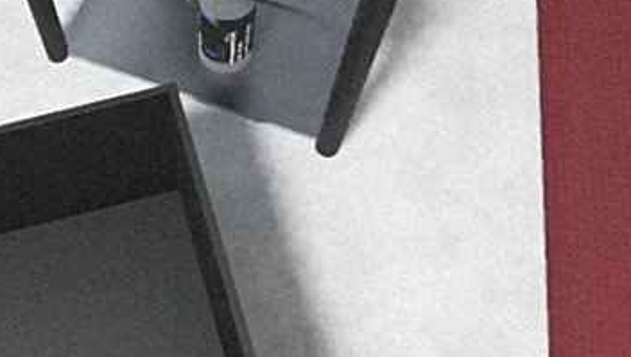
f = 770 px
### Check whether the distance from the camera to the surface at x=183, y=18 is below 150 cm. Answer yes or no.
Yes.

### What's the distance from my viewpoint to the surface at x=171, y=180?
59.5 cm.

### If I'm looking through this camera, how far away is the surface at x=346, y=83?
53.6 cm.

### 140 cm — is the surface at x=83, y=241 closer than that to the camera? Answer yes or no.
Yes.

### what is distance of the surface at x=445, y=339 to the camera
60.6 cm.

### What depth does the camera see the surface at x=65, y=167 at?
51.3 cm.

